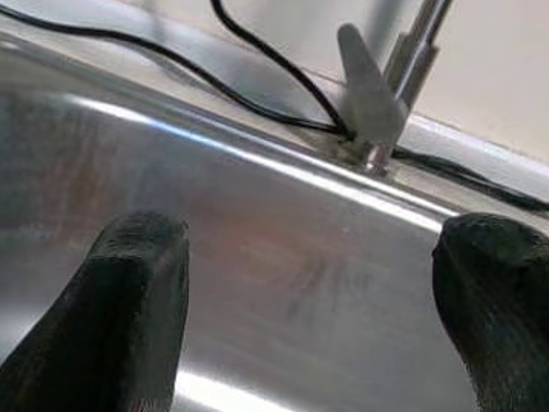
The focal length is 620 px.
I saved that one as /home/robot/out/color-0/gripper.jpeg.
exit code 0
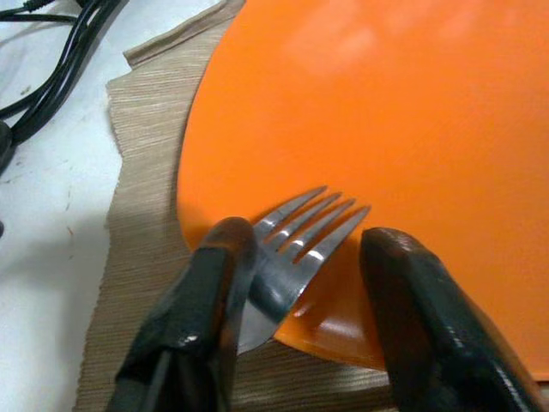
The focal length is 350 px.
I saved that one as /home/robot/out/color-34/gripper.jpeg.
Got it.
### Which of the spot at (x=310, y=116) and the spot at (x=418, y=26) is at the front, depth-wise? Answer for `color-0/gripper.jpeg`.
Closer: the spot at (x=418, y=26)

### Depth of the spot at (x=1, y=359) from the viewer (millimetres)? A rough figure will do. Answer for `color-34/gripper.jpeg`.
It's roughly 142 millimeters from the lens.

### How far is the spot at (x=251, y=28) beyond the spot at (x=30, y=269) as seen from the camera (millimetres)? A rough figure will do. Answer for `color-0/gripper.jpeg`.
Close to 71 millimeters.

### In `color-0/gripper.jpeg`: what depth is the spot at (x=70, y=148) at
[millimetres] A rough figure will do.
Roughly 371 millimeters from the viewpoint.

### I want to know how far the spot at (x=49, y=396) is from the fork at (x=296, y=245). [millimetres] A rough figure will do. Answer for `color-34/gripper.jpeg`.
My estimate is 109 millimeters.

